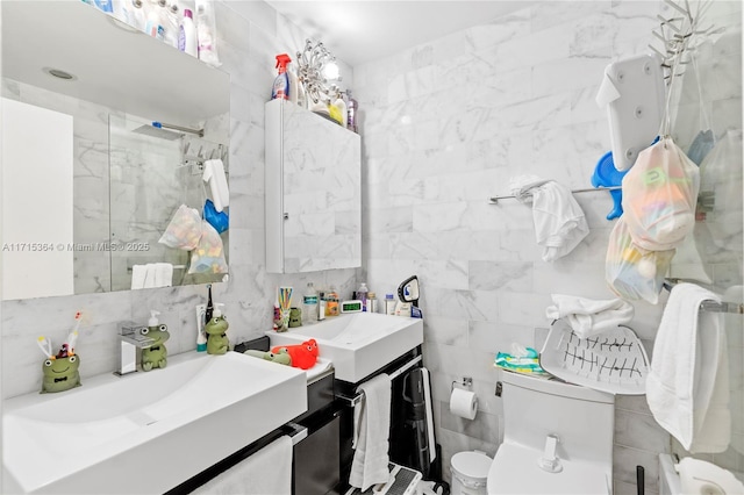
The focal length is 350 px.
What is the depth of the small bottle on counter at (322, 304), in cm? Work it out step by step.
Endpoints: (323, 291), (322, 320)
Physical size ≈ 15.7 cm
Apparent size = √((323 - 322)² + (320 - 291)²) = 29 px
Depth = focal length × physical size / apparent size = 350 × 15.7 / 29 = 189.5 cm
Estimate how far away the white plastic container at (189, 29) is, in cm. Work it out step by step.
Endpoints: (187, 8), (189, 54)
Physical size ≈ 17.7 cm
Apparent size = √((189 - 187)² + (54 - 8)²) = 46 px
Depth = focal length × physical size / apparent size = 350 × 17.7 / 46 = 134.7 cm
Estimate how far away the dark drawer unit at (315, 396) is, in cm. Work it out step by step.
Endpoints: (332, 368), (294, 422)
Physical size ≈ 25.1 cm
Apparent size = √((332 - 294)² + (422 - 368)²) = 66 px
Depth = focal length × physical size / apparent size = 350 × 25.1 / 66 = 133.1 cm
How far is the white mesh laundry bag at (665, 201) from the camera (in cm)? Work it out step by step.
Endpoints: (661, 138), (660, 251)
Physical size ≈ 31.5 cm
Apparent size = √((661 - 660)² + (251 - 138)²) = 113 px
Depth = focal length × physical size / apparent size = 350 × 31.5 / 113 = 97.6 cm
